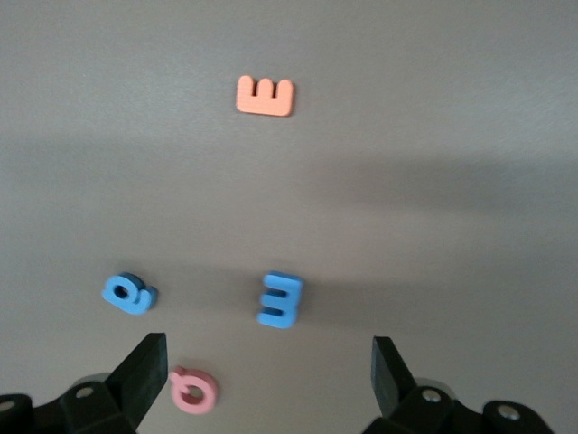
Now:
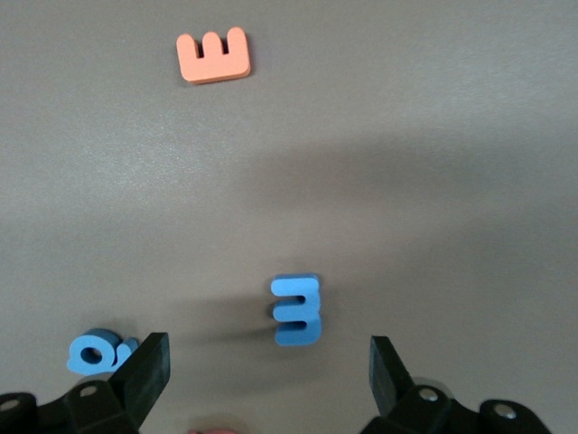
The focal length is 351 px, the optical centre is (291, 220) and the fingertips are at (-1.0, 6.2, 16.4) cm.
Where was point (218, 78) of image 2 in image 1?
[263, 114]
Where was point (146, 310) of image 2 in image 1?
[167, 270]
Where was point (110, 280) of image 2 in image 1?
[146, 240]
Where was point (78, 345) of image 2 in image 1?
[112, 282]
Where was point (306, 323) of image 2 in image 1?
[284, 312]
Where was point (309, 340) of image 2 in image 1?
[284, 325]
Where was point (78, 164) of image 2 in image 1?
[143, 150]
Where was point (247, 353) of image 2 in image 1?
[234, 322]
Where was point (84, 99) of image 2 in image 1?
[156, 108]
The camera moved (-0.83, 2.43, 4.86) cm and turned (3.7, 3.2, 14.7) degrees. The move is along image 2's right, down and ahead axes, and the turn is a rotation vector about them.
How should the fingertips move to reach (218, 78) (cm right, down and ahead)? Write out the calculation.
Match in image 1: (263, 114)
Lens distortion: small
Corrected for the turn = (263, 114) rotated by (-3.7, -3.2, -14.7) degrees = (221, 150)
Disparity in y = 150 - 78 = 72 px
Pixels from centre = 150 - 220 = -70 px
Depth = (focal length * move down - pixels from centre * move ahead) / disparity = (351 * 2.43 - (-70) * 4.86) / 72 = (852.93 - (-340.2)) / 72 = 1193.13 / 72 = 16.6 cm
Right of the camera = (x - centre x) * depth / focal length = (218 - 291) * 16.6 / 351 = -3.5 cm
Down from the camera = (y - centre y) * depth / focal length = (78 - 220) * 16.6 / 351 = -6.7 cm
From the fingertips = (right, down, depth) - fingertips = (-3.5, -6.7, 16.6) - (-1.0, 6.2, 16.4) = (-2.5, -12.9, 0.2) cm
Would closing now pinch that exact spot? no
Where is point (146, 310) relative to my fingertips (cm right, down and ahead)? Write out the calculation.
Match in image 1: (167, 270)
Lens distortion: small
Corrected for the turn = (167, 270) rotated by (-3.7, -3.2, -14.7) degrees = (163, 328)
Disparity in y = 328 - 310 = 18 px
Pixels from centre = 328 - 220 = 108 px
Depth = (focal length * move down - pixels from centre * move ahead) / disparity = (351 * 2.43 - 108 * 4.86) / 18 = (852.93 - 524.88) / 18 = 328.05 / 18 = 18.2 cm
Right of the camera = (x - centre x) * depth / focal length = (146 - 291) * 18.2 / 351 = -7.5 cm
Down from the camera = (y - centre y) * depth / focal length = (310 - 220) * 18.2 / 351 = 4.7 cm
From the fingertips = (right, down, depth) - fingertips = (-7.5, 4.7, 18.2) - (-1.0, 6.2, 16.4) = (-6.5, -1.5, 1.8) cm
Would closing now pinch that exact spot? no
